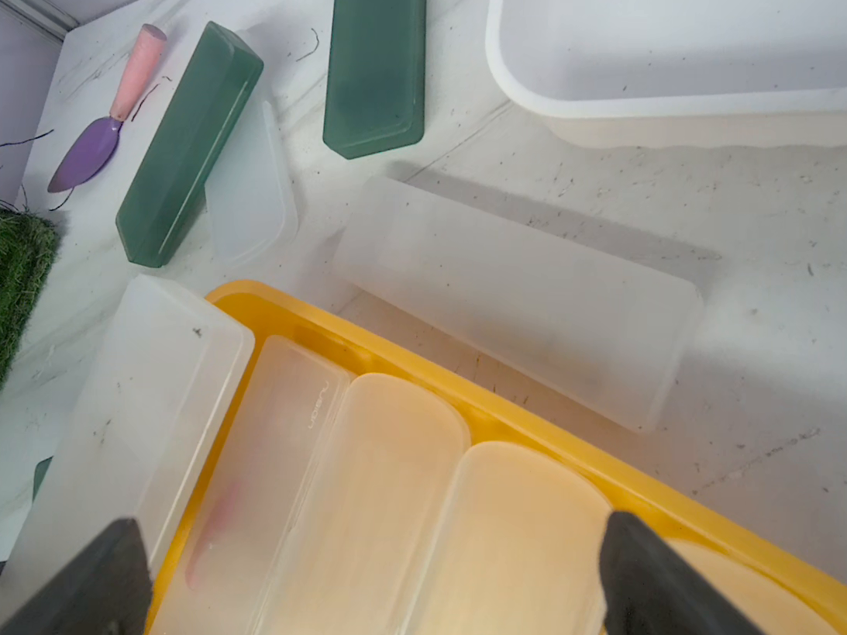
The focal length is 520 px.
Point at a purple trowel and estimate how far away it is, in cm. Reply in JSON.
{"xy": [92, 149], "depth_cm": 58.1}
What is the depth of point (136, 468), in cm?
21.4
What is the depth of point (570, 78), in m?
0.308
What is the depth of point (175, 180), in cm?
42.2
